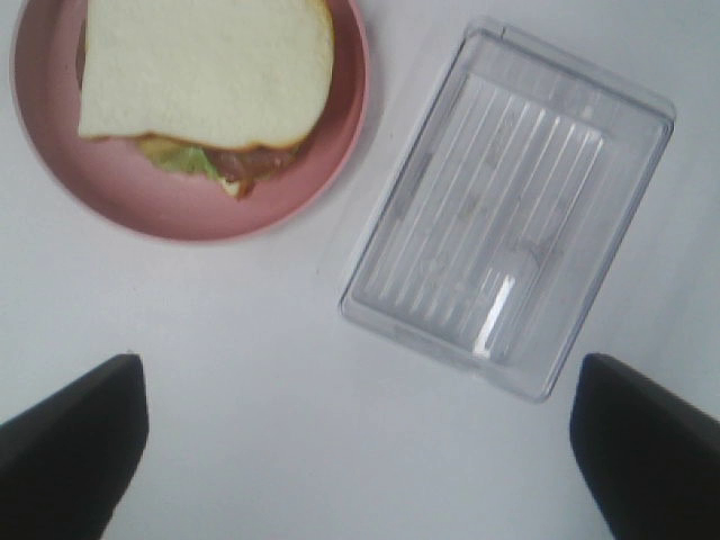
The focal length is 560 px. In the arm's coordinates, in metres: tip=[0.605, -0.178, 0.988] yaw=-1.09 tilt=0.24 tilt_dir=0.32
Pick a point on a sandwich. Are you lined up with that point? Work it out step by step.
Sandwich: at (208, 68)
Going straight down, the gripper lands at: (336, 250)
Offset right in the image ≈ -0.070 m
Offset up in the image ≈ 0.103 m
Image right, in the arm's axes = (cos(yaw), sin(yaw)) = (cos(-1.09), sin(-1.09)) = (0.462, -0.887)
Image up, in the arm's axes = (-sin(yaw), cos(yaw)) = (0.887, 0.462)
Move = offset right · image right + offset up · image up = -0.070 · (0.462, -0.887) + 0.103 · (0.887, 0.462) = (0.059, 0.110) m
New position = tip + move = (0.605, -0.178) + (0.059, 0.110) = (0.664, -0.068) m
Length of the move = √(0.059² + 0.110²) = 0.125 m
Lined up (within 0.02 m)? 0.125 ≥ 0.02, so no
